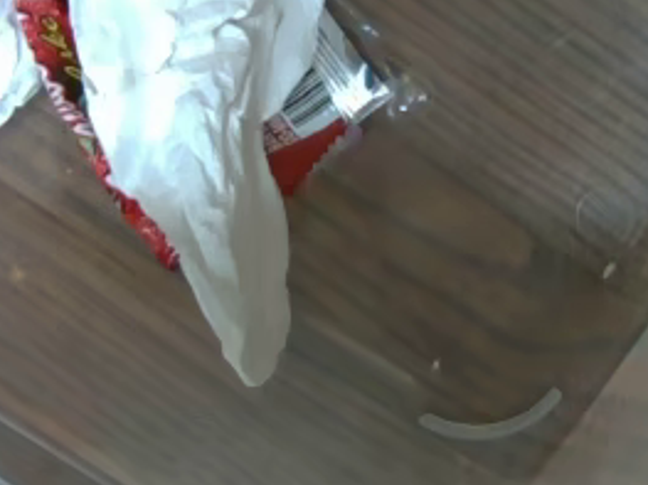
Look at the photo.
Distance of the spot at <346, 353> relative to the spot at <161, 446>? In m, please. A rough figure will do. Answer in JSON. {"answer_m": 0.06}
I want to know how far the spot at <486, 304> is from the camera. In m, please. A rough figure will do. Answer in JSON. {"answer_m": 0.21}
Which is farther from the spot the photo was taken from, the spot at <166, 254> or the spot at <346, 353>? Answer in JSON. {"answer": "spot at <346, 353>"}
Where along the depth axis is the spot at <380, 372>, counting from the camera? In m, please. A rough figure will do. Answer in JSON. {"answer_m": 0.22}
